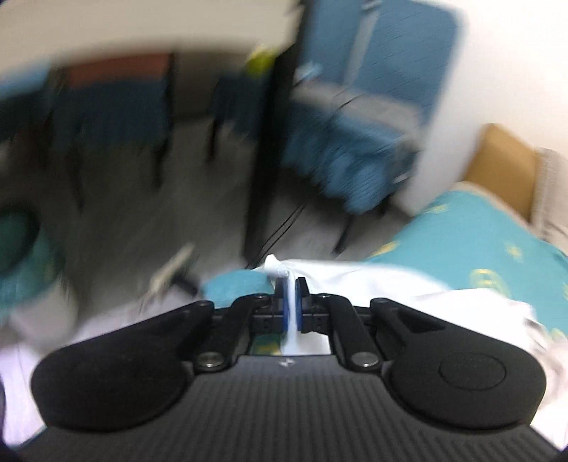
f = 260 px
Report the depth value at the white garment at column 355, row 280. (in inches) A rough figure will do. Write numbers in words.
ten inches
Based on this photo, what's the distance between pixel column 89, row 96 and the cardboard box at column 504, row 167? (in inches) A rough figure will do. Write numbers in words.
forty-eight inches
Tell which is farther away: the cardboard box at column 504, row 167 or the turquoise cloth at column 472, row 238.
the cardboard box
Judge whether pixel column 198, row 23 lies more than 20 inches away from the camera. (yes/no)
no
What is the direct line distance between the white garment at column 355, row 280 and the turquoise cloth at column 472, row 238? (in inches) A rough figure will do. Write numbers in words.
eleven inches
